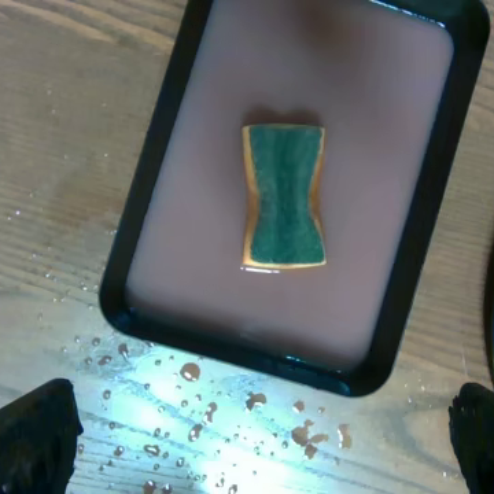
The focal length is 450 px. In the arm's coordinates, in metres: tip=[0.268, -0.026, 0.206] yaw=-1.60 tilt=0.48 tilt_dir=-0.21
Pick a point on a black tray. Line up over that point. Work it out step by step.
Black tray: at (309, 372)
Where the gripper would land: (235, 302)
Offset right in the image ≈ 0.052 m
Offset up in the image ≈ -0.049 m
Image right, in the arm's axes = (cos(yaw), sin(yaw)) = (cos(-1.60), sin(-1.60)) = (-0.029, -1.000)
Image up, in the arm's axes = (-sin(yaw), cos(yaw)) = (1.000, -0.029)
Move = offset right * image right + offset up * image up = 0.052 * (-0.029, -1.000) + (-0.049) * (1.000, -0.029) = (-0.051, -0.051) m
New position = tip + move = (0.268, -0.026) + (-0.051, -0.051) = (0.217, -0.077) m
Distance to move = sqrt((-0.051)^2 + (-0.051)^2) = 0.072 m
Lined up to begin with (within 0.02 m)? 0.072 >= 0.02, so no
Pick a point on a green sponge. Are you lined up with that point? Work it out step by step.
Green sponge: at (281, 146)
Where the gripper would land: (235, 302)
Offset right in the image ≈ 0.028 m
Offset up in the image ≈ 0.102 m
Image right, in the arm's axes = (cos(yaw), sin(yaw)) = (cos(-1.60), sin(-1.60)) = (-0.029, -1.000)
Image up, in the arm's axes = (-sin(yaw), cos(yaw)) = (1.000, -0.029)
Move = offset right * image right + offset up * image up = 0.028 * (-0.029, -1.000) + 0.102 * (1.000, -0.029) = (0.101, -0.031) m
New position = tip + move = (0.268, -0.026) + (0.101, -0.031) = (0.369, -0.057) m
Distance to move = sqrt(0.101^2 + (-0.031)^2) = 0.106 m
Lined up (within 0.02 m)? 0.106 >= 0.02, so no
